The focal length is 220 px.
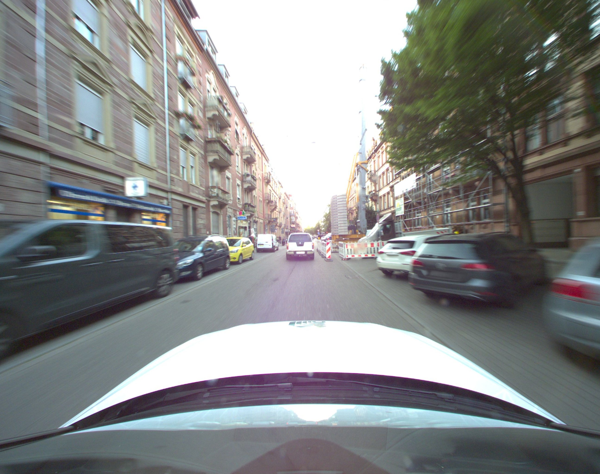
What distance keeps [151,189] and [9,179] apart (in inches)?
213

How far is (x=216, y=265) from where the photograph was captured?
31.4ft

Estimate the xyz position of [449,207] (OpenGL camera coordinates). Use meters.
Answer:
(13.86, 2.68, -21.43)

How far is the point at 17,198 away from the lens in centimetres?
591

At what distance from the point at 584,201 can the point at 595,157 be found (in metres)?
1.84

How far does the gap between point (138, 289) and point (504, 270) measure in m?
7.44

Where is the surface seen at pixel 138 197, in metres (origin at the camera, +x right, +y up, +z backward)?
(-7.50, 1.69, -10.14)

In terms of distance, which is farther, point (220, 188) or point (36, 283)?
point (220, 188)

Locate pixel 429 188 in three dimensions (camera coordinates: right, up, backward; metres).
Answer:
(12.87, 4.74, -23.13)

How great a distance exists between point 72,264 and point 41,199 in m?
5.11

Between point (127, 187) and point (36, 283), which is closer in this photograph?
point (36, 283)

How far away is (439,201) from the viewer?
21.0 metres

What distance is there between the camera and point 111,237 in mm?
6086

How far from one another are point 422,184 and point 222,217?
1908cm

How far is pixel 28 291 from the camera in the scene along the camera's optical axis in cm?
298

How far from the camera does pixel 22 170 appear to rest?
6.01m

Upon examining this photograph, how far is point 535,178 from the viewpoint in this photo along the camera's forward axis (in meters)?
12.0

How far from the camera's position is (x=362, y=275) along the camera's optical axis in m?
8.67

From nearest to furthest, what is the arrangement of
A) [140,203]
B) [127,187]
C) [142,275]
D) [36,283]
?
[36,283] < [142,275] < [127,187] < [140,203]

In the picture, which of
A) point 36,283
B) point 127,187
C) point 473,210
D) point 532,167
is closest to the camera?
point 36,283

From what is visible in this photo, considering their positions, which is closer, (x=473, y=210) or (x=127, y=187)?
(x=127, y=187)

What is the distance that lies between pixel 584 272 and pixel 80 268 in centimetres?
658

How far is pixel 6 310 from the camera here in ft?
9.47
